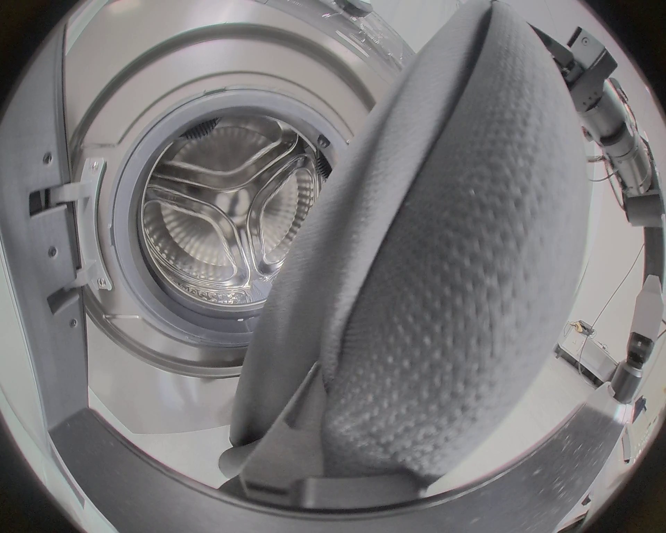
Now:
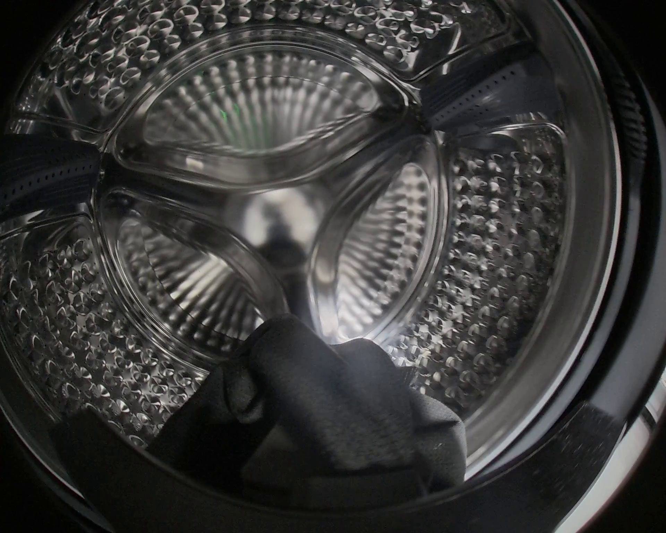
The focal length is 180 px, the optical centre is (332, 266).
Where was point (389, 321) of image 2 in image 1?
[288, 250]
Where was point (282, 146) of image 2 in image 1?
[232, 170]
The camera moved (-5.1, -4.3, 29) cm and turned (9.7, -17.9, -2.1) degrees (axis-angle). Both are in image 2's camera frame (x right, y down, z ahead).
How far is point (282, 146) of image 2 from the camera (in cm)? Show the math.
Match in image 1: (232, 170)
Lens distortion: too large to triangulate
Depth ≈ 15.6 cm
